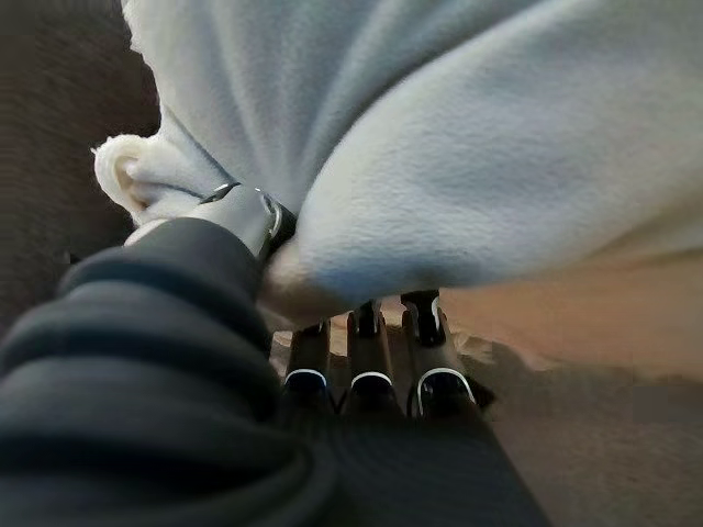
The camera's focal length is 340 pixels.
For pixel (x=98, y=137) versus pixel (x=42, y=293), the deeper object is pixel (x=42, y=293).
Along the camera's viewing axis, pixel (x=118, y=233) is 23.9 inches out.
